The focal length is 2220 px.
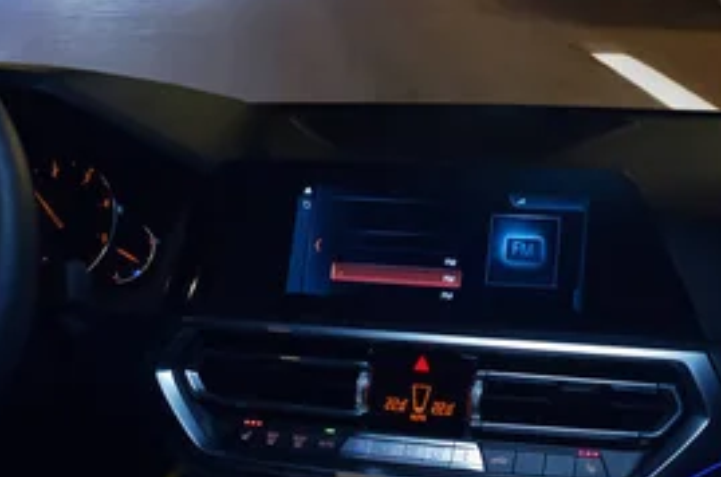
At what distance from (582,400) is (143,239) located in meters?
0.90

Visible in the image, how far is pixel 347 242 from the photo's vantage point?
129 inches

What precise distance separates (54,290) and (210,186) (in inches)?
11.3

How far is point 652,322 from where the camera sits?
303cm

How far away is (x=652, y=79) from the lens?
32.9 ft

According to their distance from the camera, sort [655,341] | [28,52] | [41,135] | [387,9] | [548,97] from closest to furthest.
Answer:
[655,341]
[41,135]
[548,97]
[28,52]
[387,9]

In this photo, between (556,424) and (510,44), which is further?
(510,44)

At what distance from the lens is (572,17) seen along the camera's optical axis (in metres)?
13.1

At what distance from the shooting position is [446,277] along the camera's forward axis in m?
3.18

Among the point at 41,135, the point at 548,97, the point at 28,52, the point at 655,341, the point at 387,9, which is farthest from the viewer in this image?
the point at 387,9

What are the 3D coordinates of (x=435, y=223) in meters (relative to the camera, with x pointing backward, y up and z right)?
(-3.25, 0.02, 0.11)

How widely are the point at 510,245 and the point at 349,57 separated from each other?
8.03 meters

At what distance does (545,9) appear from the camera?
535 inches

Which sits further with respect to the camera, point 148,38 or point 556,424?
point 148,38

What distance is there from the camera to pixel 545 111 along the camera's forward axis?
421cm

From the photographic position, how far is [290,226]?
10.9 ft

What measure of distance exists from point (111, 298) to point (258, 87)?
22.0 ft

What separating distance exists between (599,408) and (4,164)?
862 mm

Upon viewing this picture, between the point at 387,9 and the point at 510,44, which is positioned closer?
the point at 510,44

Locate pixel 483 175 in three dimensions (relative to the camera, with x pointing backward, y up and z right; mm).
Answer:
(-3281, 93, 182)

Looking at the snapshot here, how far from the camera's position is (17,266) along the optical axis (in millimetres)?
2808

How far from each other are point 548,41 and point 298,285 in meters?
8.65

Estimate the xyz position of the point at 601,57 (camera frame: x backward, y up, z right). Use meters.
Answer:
(-10.93, 0.90, 1.20)
